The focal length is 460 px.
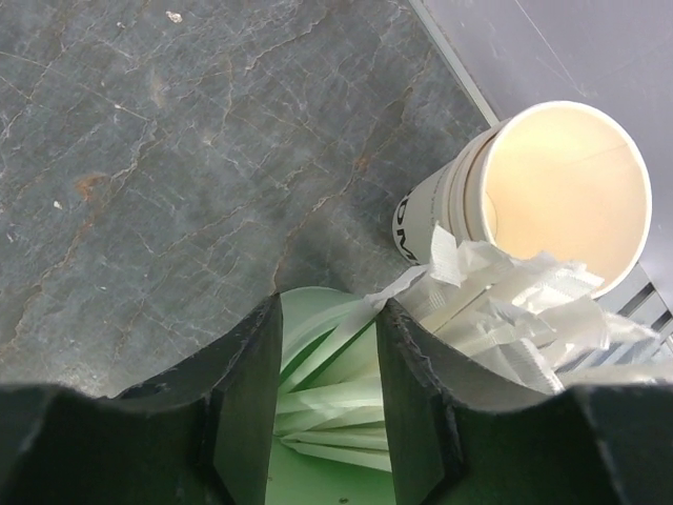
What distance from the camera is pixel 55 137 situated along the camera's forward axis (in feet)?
0.922

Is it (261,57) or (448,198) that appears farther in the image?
(261,57)

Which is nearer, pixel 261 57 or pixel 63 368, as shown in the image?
pixel 63 368

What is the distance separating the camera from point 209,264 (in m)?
0.301

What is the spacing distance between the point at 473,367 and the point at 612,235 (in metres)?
0.172

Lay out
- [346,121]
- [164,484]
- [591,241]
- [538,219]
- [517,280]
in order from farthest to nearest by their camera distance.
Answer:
[346,121]
[538,219]
[591,241]
[517,280]
[164,484]

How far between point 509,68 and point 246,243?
0.798ft

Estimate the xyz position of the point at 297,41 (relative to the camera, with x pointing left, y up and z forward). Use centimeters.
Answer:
(2.8, 14.8, 31.8)

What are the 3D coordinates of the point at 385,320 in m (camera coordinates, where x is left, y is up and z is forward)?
(-0.013, -0.018, 0.122)

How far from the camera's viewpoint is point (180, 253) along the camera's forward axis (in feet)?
0.973

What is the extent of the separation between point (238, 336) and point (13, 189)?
0.251 meters

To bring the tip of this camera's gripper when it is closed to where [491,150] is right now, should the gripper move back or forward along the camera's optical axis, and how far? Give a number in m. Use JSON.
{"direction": "forward", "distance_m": 0.040}

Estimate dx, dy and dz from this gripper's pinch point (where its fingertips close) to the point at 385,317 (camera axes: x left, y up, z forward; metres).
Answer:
(-0.016, 0.000, -0.026)

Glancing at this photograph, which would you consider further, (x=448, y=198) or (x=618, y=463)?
(x=448, y=198)

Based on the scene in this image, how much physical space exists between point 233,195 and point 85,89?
11.3 centimetres

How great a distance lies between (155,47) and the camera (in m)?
0.296

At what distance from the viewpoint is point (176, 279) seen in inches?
11.64

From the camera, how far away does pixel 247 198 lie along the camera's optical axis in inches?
12.10

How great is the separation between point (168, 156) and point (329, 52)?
13.4 centimetres

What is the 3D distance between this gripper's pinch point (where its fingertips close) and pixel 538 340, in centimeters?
7.6

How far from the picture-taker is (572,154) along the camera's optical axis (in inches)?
8.95

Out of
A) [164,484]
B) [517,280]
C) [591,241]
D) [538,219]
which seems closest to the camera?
[164,484]

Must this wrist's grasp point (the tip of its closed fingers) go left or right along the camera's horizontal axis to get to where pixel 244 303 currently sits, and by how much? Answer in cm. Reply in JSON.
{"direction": "left", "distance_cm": 5.9}

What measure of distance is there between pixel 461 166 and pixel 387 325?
0.396ft

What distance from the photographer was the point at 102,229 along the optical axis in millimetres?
286

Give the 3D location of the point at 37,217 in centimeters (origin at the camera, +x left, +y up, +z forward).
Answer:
(18.5, 2.2, 27.8)

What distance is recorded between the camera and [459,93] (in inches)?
13.59
